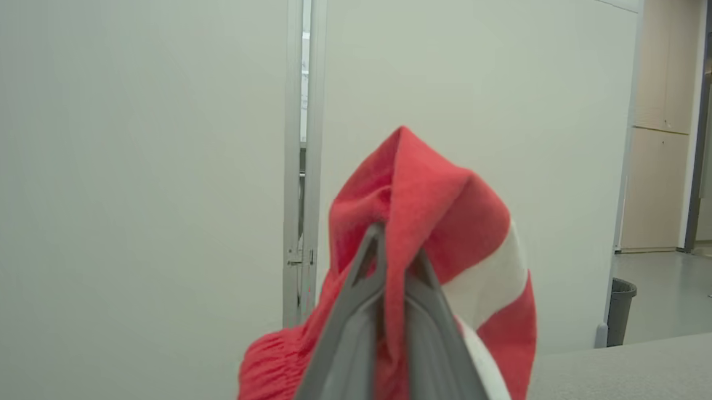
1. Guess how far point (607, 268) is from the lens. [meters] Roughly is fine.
approximately 1.04 meters
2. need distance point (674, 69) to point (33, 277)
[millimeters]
approximately 4409 millimeters
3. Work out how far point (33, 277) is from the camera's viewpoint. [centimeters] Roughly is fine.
approximately 74 centimeters
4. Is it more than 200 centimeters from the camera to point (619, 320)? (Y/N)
N
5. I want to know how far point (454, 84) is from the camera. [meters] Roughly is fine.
approximately 0.89 meters
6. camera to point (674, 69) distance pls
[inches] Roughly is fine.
approximately 117 inches
